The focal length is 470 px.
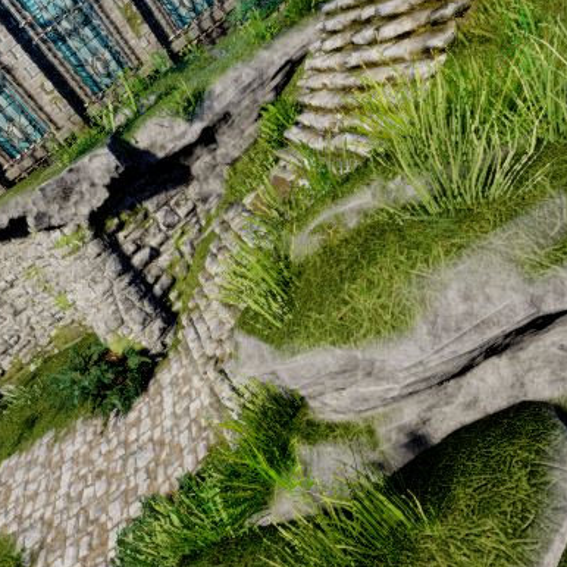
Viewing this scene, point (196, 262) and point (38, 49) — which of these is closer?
point (196, 262)

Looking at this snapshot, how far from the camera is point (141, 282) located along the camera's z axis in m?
10.8

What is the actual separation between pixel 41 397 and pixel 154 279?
17.7 ft

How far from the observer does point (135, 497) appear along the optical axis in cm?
806

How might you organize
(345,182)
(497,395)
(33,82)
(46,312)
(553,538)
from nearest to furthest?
1. (553,538)
2. (497,395)
3. (345,182)
4. (33,82)
5. (46,312)

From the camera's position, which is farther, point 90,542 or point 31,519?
point 31,519

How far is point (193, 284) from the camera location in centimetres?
1114

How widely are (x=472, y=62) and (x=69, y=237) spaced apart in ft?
26.9

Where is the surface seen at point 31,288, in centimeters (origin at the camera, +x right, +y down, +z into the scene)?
(-762, 23, 1441)

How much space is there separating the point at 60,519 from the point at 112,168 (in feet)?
22.6

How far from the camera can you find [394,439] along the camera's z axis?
149 inches

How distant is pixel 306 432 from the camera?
3.93 m

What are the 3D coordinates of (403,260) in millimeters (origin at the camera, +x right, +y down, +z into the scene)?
(827, -140, 3250)

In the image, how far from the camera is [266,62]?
33.1 ft

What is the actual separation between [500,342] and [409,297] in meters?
0.75

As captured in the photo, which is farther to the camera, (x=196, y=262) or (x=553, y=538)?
(x=196, y=262)

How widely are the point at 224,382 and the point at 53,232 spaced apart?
17.2 feet

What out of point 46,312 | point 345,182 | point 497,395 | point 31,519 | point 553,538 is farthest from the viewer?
point 46,312

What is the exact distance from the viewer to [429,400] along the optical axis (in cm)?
371

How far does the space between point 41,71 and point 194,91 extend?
5.43m

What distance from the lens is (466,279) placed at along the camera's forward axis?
307cm

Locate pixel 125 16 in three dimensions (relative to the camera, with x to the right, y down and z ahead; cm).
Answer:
(-413, -691, 1313)

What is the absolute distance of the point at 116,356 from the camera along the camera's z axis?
10859mm
